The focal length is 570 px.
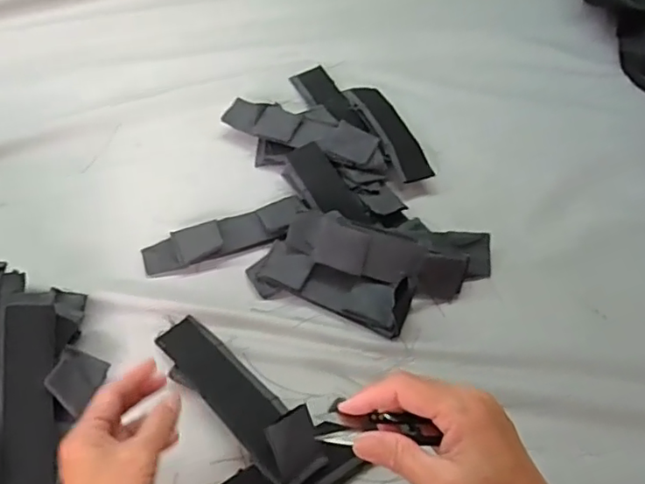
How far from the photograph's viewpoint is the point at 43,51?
0.83 meters

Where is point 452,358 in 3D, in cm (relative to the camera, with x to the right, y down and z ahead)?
(12.2, 11.0, 54.6)

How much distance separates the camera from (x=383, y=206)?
0.62m

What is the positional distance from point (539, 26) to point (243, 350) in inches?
25.80

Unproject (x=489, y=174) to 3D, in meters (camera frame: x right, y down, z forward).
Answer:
(0.192, -0.078, 0.654)

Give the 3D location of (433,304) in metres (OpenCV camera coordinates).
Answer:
(0.112, 0.062, 0.580)

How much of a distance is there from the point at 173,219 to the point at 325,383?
25.7 centimetres

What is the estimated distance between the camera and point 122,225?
631 millimetres

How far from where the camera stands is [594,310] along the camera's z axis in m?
0.57

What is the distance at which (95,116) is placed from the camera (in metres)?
0.74

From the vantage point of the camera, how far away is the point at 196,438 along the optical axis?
49.3cm

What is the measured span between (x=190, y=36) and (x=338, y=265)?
1.631 feet

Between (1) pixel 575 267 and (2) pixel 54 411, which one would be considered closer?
(2) pixel 54 411

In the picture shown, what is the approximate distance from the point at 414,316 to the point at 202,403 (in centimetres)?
21.6

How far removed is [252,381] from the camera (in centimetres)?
51.1

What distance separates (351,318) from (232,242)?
15.5 centimetres

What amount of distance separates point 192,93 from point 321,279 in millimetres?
354

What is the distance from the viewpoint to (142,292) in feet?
1.91

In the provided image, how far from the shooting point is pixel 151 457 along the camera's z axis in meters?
0.36

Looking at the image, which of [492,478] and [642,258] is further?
[642,258]

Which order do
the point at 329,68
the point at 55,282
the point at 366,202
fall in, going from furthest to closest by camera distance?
1. the point at 329,68
2. the point at 366,202
3. the point at 55,282

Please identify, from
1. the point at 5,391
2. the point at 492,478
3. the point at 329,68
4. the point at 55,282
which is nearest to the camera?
the point at 492,478

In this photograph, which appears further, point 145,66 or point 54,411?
point 145,66
